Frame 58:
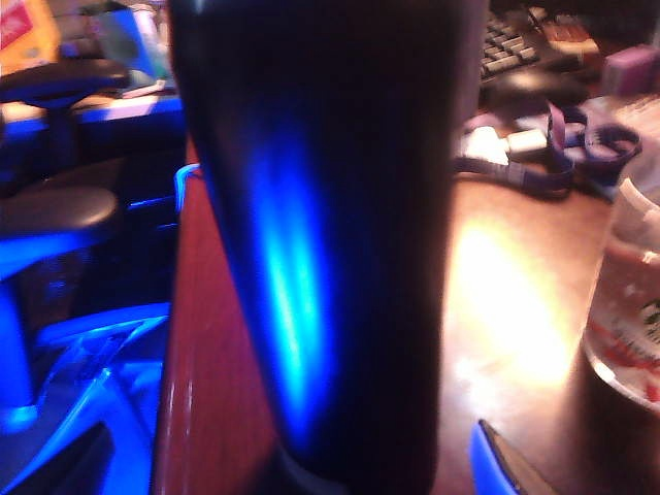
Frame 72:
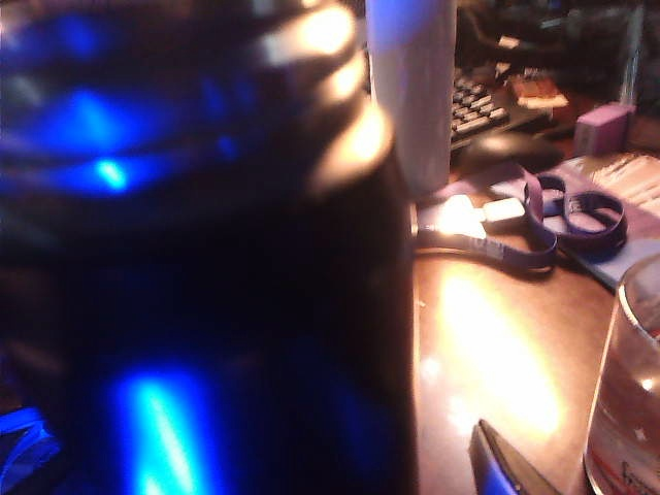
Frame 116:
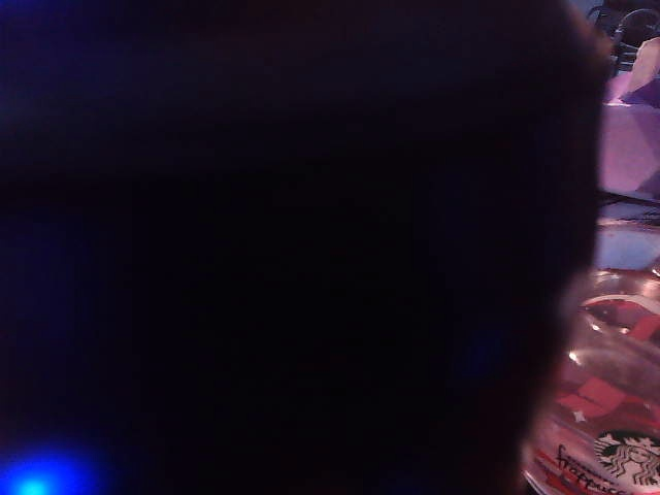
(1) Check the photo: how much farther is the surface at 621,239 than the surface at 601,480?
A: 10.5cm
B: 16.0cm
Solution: B
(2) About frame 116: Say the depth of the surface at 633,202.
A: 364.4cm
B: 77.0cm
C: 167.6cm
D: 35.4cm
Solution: D
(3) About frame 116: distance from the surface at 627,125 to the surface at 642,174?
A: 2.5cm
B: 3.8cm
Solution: B
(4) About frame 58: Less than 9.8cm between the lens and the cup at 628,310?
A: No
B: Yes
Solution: A
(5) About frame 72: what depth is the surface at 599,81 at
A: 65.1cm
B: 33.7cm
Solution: A
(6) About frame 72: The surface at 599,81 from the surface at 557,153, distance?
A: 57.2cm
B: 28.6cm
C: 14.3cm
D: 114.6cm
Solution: B
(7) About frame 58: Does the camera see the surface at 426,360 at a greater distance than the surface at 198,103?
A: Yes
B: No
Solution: A
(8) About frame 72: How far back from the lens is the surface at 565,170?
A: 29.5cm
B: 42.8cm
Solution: B
